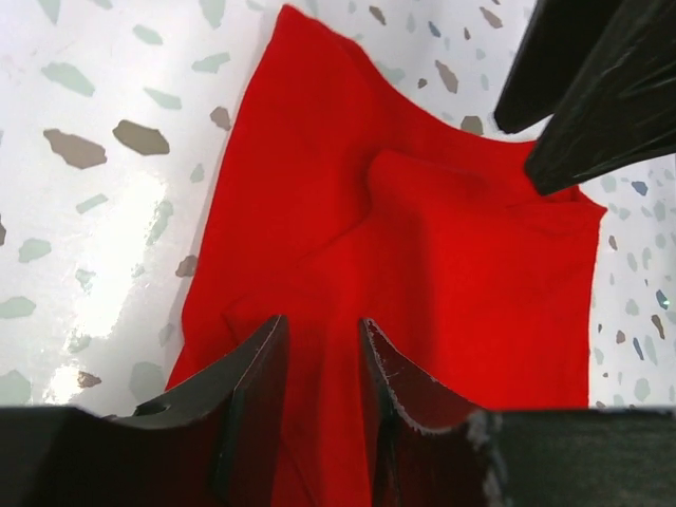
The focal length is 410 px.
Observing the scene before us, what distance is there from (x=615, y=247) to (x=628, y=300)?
0.038m

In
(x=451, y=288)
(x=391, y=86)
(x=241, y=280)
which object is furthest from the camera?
(x=391, y=86)

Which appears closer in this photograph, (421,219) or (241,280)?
(241,280)

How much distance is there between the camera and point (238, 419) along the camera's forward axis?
0.074 meters

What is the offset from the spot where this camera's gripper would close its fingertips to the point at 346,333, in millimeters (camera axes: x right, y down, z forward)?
(9, 8, 29)

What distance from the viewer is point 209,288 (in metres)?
0.157

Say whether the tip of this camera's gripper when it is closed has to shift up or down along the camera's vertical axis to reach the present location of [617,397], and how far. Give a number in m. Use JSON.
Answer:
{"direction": "down", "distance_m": 0.066}

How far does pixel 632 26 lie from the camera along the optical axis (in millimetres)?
100

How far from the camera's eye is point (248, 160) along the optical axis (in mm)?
174

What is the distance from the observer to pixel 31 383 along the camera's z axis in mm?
131

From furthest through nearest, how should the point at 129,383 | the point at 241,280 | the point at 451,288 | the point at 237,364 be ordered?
the point at 451,288 > the point at 241,280 > the point at 129,383 > the point at 237,364

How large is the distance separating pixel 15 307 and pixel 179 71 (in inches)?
4.35

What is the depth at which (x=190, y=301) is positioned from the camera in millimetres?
153

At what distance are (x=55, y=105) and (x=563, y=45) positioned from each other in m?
0.187

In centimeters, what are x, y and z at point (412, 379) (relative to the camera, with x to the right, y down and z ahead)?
(1.5, 2.7, 8.9)

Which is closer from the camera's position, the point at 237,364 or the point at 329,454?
the point at 237,364

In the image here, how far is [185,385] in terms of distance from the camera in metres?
0.086

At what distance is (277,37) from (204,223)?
9.3 cm

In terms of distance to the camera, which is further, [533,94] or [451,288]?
[451,288]

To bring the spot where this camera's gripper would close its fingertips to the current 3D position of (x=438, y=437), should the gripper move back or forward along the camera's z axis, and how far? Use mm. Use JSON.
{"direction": "back", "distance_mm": 105}

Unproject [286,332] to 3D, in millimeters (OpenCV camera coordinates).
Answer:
(-19, 25, 138)

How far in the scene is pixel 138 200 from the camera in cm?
15.6

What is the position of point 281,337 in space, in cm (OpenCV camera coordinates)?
(-2.0, 2.5, 12.8)

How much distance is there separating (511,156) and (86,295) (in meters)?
0.233

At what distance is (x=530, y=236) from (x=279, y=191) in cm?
14.9

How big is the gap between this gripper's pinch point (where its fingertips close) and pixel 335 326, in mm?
28

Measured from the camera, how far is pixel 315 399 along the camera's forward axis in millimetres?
164
